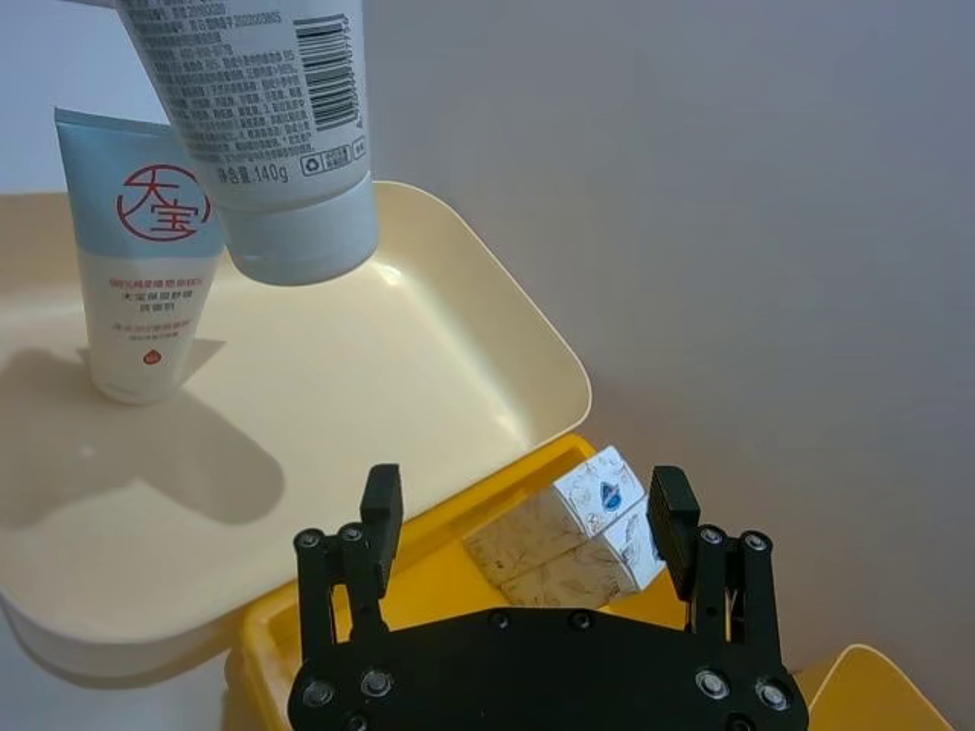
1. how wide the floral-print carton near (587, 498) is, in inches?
1.3 inches.
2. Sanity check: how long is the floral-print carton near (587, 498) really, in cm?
11.1 centimetres.
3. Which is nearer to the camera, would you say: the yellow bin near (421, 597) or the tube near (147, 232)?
The tube.
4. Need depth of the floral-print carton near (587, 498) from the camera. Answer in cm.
32.1 centimetres.
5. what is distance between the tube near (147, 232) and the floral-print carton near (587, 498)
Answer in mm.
251 millimetres.
